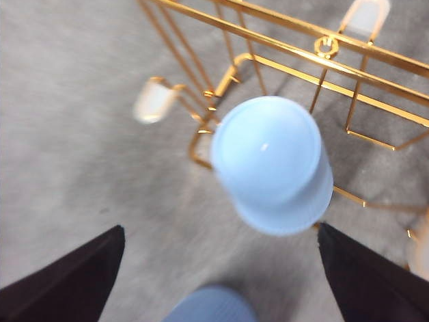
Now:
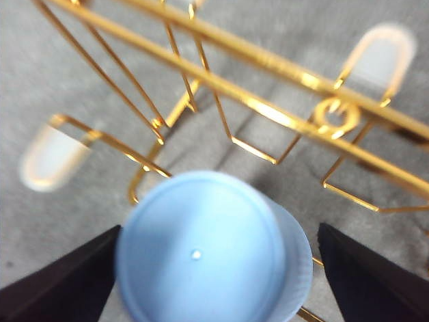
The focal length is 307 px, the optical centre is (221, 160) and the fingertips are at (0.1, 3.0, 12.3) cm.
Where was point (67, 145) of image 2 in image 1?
[163, 94]
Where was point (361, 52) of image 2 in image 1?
[353, 11]
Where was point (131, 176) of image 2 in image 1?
[190, 138]
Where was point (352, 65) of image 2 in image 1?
[347, 21]
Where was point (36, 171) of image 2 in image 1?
[147, 111]
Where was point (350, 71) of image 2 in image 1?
[346, 25]
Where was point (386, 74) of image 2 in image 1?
[370, 24]
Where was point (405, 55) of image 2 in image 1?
[383, 10]
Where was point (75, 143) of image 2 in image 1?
[168, 92]
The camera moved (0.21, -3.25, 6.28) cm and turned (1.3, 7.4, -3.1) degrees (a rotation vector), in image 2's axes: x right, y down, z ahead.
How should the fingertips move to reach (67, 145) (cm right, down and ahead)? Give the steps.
Same point in image 1: (163, 94)
Lens distortion: small
Corrected for the turn = (163, 94) rotated by (-1.3, -7.4, 3.1) degrees = (125, 95)
Disparity in x = 125 - 67 = 58 px
Pixels from centre = 125 - 221 = -96 px
Depth = (focal length × move right - pixels from centre × move ahead) / disparity = (307 × 0.21 - (-96) × 6.28) / 58 = (64.47 - (-602.88)) / 58 = 667.35 / 58 = 11.5 cm
Right of the camera = (x - centre x) × depth / focal length = (67 - 221) × 11.5 / 307 = -5.8 cm
Down from the camera = (y - centre y) × depth / focal length = (145 - 160) × 11.5 / 307 = -0.6 cm
Offset = (right, down, depth) - fingertips = (-5.8, -0.6, 11.5) - (0.1, 3.0, 12.3) = (-5.9, -3.6, -0.8) cm
Between the fingers? no
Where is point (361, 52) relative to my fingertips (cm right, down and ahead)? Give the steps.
Same point in image 1: (353, 11)
Lens distortion: small
Corrected for the turn = (353, 11) rotated by (-1.3, -7.4, 3.1) degrees = (314, 32)
Disparity in x = 314 - 361 = -47 px
Pixels from centre = 314 - 221 = 93 px
Depth = (focal length × move right - pixels from centre × move ahead) / disparity = (307 × 0.21 - 93 × 6.28) / (-47) = (64.47 - 584.04) / (-47) = -519.57 / (-47) = 11.1 cm
Right of the camera = (x - centre x) × depth / focal length = (361 - 221) × 11.1 / 307 = 5.1 cm
Down from the camera = (y - centre y) × depth / focal length = (52 - 160) × 11.1 / 307 = -3.9 cm
Offset = (right, down, depth) - fingertips = (5.1, -3.9, 11.1) - (0.1, 3.0, 12.3) = (5.0, -6.9, -1.2) cm
Between the fingers? no
